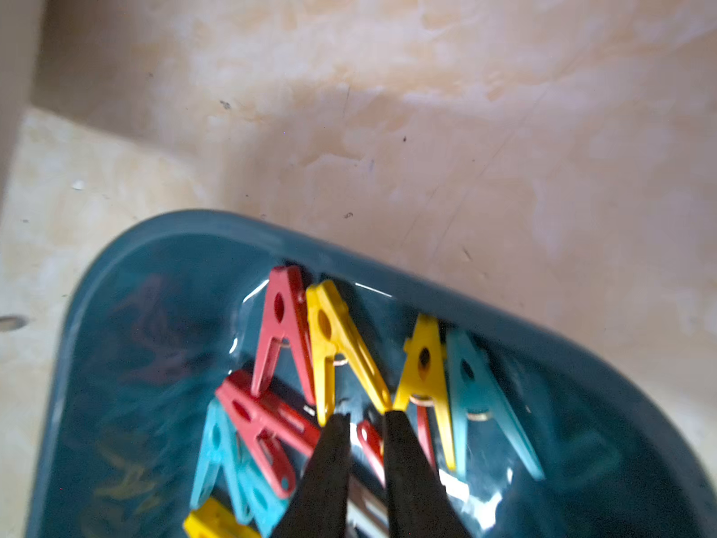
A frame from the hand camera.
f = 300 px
Camera-to-red clothespin at (370, 449) range?
13.1 cm, roughly.
How distant is the spot at pixel (702, 297) from the red clothespin at (370, 449)?
They're about 13.5 cm apart.
camera to the spot at pixel (107, 252) distance pls
Maybe 8.5 cm.
Give an estimate of the distance between the spot at pixel (278, 119) and the spot at pixel (123, 509).
About 16.6 cm, straight-line.
Tell me the distance between the camera and the spot at pixel (510, 486).
12.2 cm or so.
